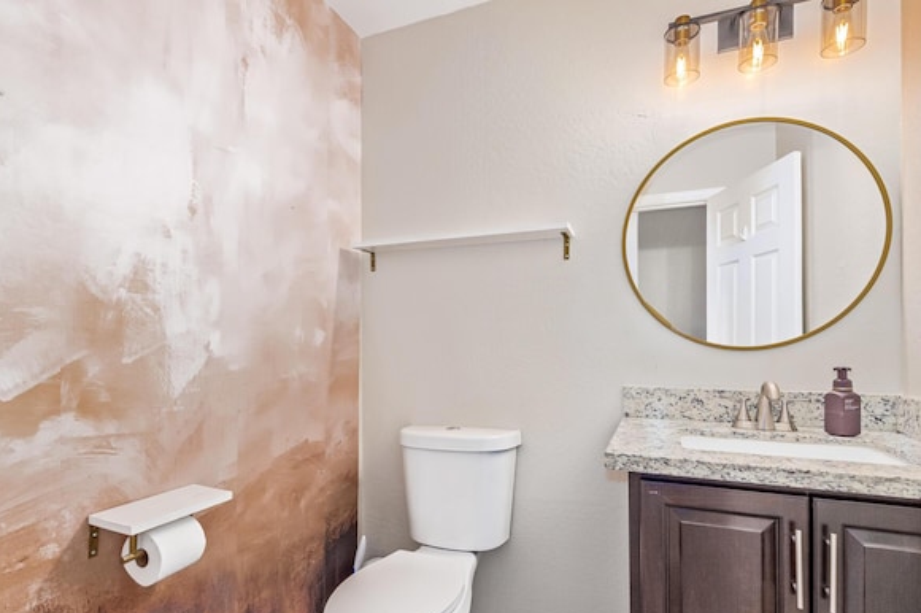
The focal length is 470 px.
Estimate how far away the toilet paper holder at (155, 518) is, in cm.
108.7
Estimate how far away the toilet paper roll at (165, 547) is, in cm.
108.0
